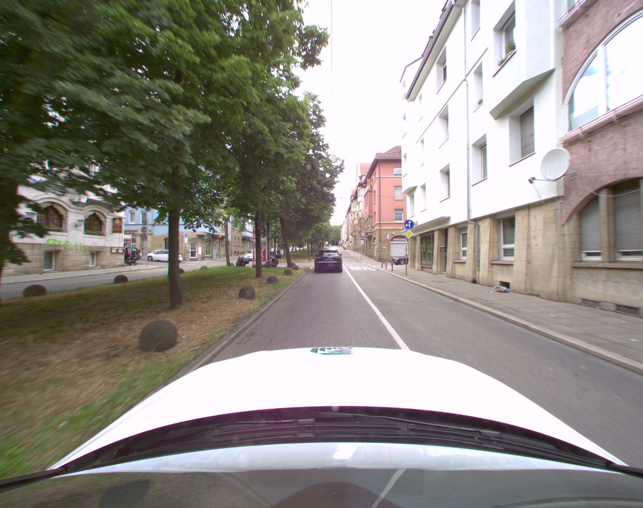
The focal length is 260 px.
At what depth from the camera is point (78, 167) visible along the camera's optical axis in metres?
3.03

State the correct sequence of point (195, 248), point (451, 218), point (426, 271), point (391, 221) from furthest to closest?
point (195, 248), point (391, 221), point (426, 271), point (451, 218)

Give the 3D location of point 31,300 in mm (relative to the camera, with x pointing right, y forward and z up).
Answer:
(-7850, 7243, -1237)

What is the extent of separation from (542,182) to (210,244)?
131ft

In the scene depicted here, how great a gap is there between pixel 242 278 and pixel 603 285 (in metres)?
12.3

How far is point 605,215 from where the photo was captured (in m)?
6.08

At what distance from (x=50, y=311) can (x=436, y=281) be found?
12781 millimetres

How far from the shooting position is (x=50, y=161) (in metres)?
3.14

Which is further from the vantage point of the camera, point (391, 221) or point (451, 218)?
point (391, 221)

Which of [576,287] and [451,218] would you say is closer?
[576,287]

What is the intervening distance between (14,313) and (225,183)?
16.3 feet

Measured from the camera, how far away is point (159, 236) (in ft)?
117

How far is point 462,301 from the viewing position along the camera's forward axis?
25.8ft

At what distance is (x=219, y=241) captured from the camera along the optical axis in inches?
1688

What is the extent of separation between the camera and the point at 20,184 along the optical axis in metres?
3.61

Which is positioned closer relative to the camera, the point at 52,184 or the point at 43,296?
the point at 52,184

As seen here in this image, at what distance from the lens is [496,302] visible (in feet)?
23.5

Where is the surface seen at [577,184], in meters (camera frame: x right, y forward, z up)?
(6.83, 6.65, 1.82)

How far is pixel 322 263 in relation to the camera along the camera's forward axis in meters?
17.2

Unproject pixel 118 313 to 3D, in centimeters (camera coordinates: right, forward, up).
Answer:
(-415, 542, -120)

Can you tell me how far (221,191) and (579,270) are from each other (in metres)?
15.3

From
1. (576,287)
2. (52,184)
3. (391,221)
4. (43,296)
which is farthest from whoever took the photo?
(391,221)

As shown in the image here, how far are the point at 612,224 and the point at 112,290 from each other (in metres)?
14.2
